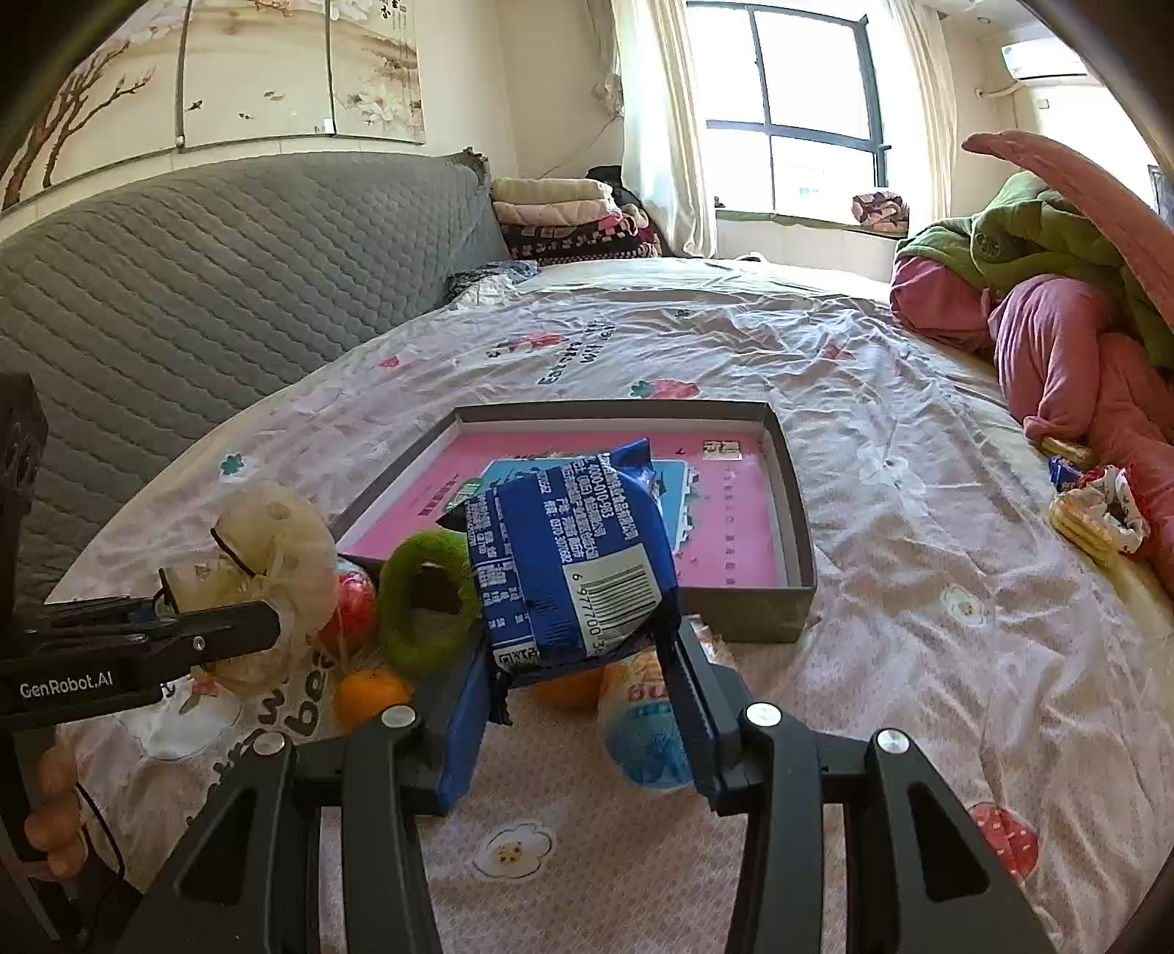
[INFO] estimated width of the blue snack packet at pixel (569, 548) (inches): 1.9
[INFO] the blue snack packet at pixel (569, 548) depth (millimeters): 113
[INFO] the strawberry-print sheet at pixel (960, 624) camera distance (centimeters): 18.7
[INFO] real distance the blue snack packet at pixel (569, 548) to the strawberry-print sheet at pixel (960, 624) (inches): 9.4
